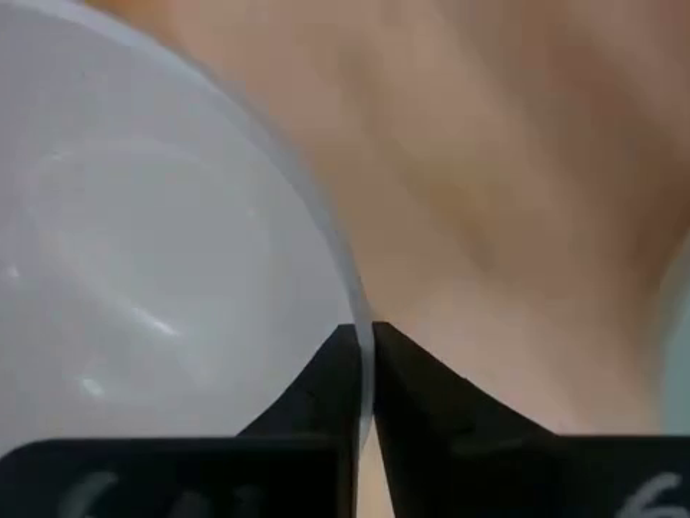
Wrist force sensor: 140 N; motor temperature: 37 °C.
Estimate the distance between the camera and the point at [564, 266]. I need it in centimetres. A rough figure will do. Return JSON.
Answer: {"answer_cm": 18}
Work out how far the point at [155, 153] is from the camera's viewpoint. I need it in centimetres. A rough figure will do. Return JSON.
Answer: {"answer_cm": 12}
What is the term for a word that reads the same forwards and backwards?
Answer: A palindrome.
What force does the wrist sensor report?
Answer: The wrist sensor reports a force of 140 N.
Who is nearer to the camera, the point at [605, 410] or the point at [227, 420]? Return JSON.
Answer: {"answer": "point at [227, 420]"}
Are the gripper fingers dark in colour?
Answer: Yes, they are.
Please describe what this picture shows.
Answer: A close-up view shows dark gripper fingers on either side of the rim of a white bowl, above a blurred light brown surface, with part of a pale object at the right edge.
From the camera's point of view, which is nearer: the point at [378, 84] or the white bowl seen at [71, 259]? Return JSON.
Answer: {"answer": "white bowl seen at [71, 259]"}
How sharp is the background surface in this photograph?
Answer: The background surface appears soft and blurred.
